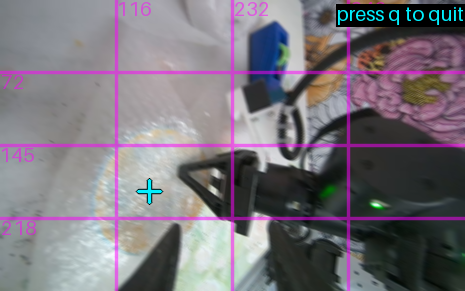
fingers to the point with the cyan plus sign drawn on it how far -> 13.0 cm
